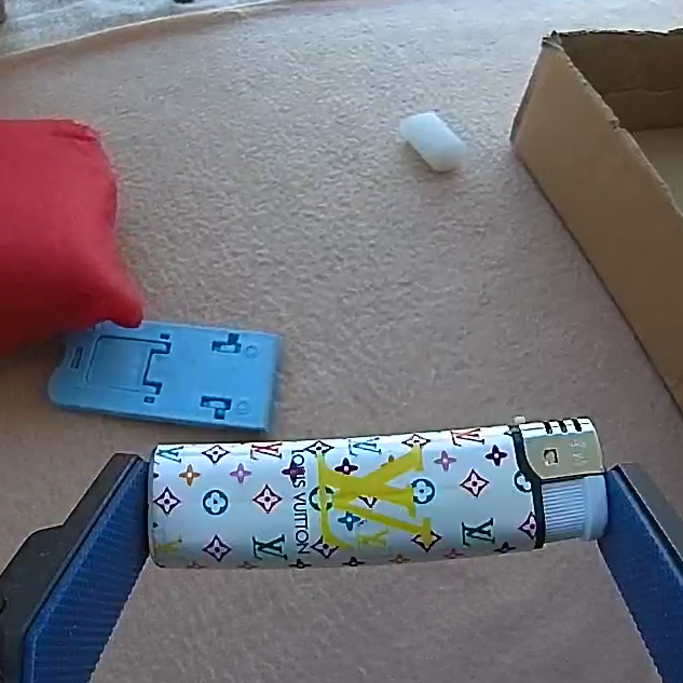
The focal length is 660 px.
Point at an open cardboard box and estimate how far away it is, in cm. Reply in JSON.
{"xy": [602, 163], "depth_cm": 25.0}
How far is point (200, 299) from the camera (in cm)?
23.7
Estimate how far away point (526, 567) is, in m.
0.195
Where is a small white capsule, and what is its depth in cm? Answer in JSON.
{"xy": [432, 141], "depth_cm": 29.5}
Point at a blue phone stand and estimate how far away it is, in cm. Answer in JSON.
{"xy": [171, 373], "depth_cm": 21.0}
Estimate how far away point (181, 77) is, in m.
0.312
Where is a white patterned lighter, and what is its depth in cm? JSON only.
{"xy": [365, 503], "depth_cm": 10.0}
